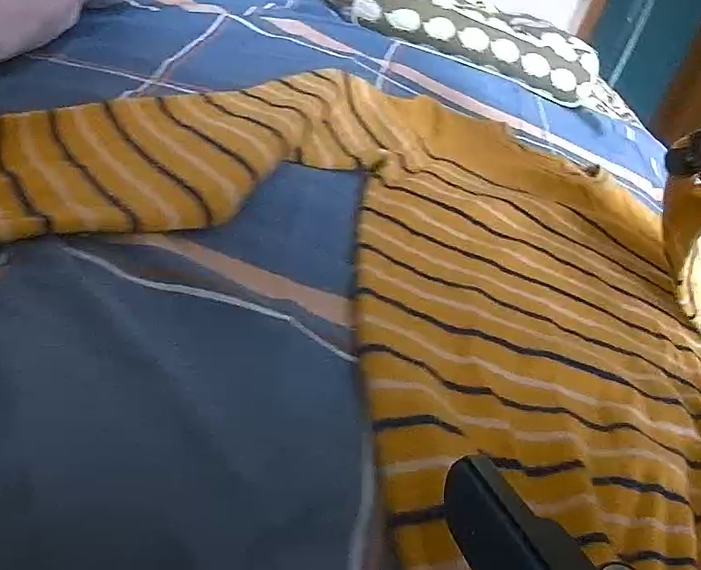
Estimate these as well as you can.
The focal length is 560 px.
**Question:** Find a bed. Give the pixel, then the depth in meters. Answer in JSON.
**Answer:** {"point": [74, 415], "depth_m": 0.176}

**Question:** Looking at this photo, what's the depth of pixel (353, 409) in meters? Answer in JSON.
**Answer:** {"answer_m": 0.236}

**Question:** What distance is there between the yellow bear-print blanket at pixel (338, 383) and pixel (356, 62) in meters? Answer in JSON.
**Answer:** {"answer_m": null}

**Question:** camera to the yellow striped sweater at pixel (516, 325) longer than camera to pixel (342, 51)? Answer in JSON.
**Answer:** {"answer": false}

